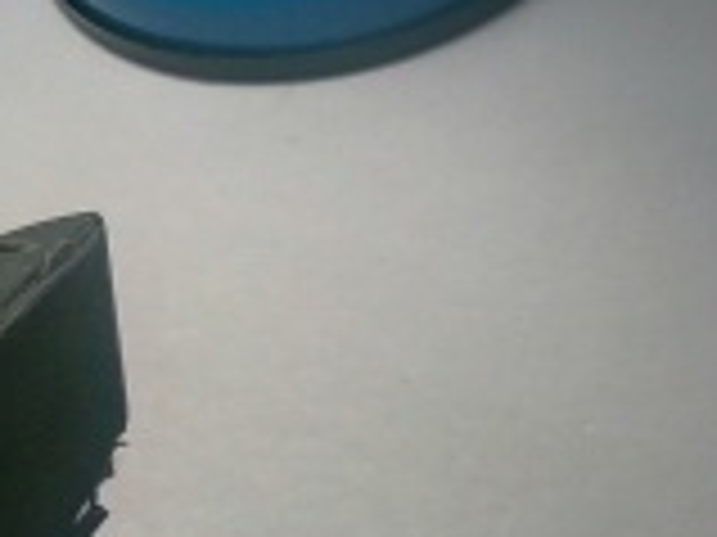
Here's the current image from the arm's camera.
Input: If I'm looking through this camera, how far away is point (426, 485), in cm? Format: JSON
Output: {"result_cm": 15.3}
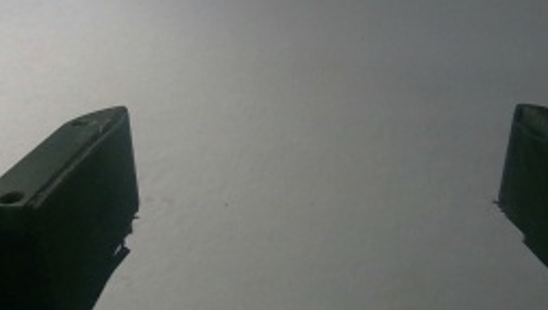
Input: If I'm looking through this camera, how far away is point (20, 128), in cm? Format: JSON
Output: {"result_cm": 19.2}
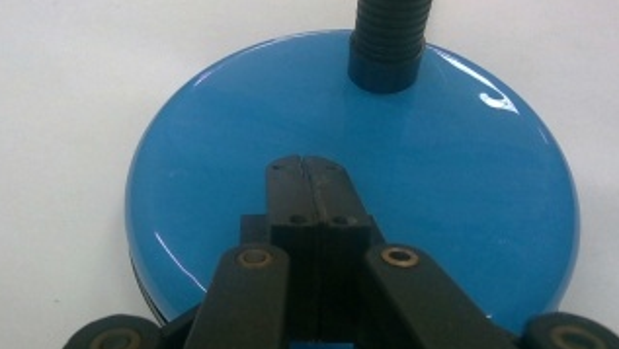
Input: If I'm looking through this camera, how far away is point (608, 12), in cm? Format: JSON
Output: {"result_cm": 22.5}
